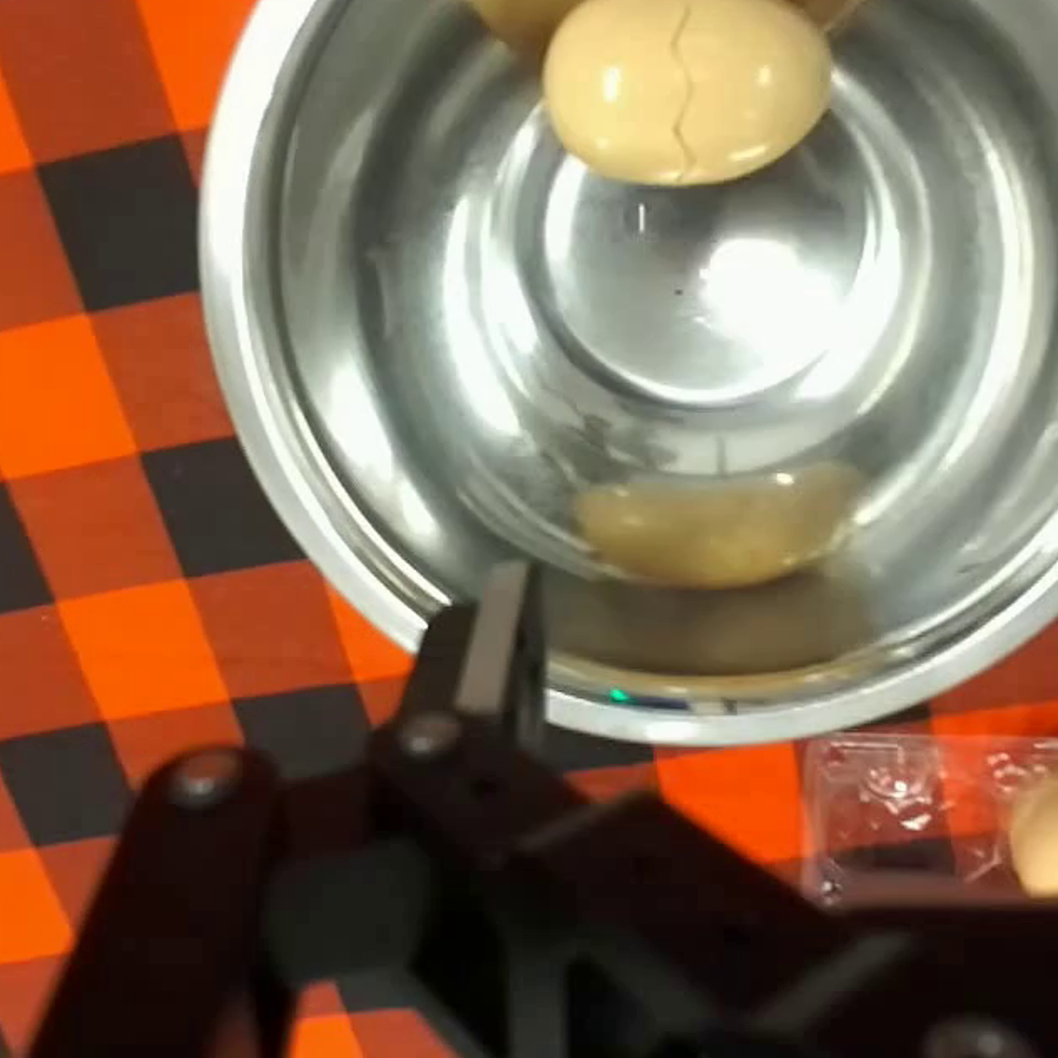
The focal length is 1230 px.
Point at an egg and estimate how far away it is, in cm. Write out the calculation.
Location: (686, 82)
Endpoints: (542, 81), (833, 81)
Size in the image = 833 − 542 = 291 px
Actual size ≈ 6.4 cm
Distance from the camera = focal length × actual size / size in the image = 1230 × 6.4 / 291 = 27.1 cm
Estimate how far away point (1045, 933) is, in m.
0.093
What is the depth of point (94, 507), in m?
0.351
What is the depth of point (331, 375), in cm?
27.1
